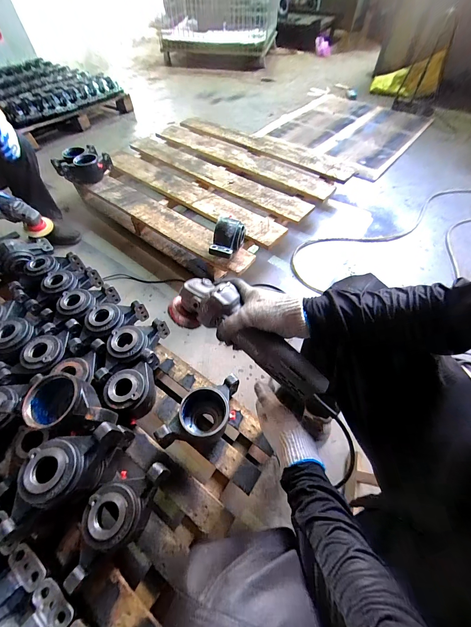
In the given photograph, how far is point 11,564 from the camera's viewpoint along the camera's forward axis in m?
0.482

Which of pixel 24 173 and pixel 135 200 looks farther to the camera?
pixel 135 200

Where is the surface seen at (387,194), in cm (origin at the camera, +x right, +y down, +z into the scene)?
(77.3, -60.6, 132.6)

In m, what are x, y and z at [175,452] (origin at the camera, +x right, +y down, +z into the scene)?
(-0.164, 0.377, 0.705)

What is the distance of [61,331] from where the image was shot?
734 millimetres

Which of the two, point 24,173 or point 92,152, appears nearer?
point 24,173

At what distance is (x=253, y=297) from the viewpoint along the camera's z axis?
0.397m

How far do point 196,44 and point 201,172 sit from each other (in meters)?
1.093

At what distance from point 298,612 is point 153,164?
59.21 inches

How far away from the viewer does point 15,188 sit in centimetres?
96.4

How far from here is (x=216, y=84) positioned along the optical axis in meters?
1.620

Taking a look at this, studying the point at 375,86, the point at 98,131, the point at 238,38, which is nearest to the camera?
the point at 98,131

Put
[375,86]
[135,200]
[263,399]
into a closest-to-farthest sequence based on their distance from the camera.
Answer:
[263,399] < [135,200] < [375,86]

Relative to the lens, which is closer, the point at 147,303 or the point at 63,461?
the point at 63,461

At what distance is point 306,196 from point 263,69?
4.032 ft

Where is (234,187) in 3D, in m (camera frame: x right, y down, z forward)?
(-0.006, -0.571, 1.180)

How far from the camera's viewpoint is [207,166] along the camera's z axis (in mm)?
1233

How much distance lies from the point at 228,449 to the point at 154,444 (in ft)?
0.605

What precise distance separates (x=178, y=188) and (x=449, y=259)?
1.224 metres

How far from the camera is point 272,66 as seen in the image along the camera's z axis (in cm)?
172.8

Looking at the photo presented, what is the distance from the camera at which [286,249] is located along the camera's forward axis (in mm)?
1154

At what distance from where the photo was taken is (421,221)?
1236mm

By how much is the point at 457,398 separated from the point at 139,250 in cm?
109.9
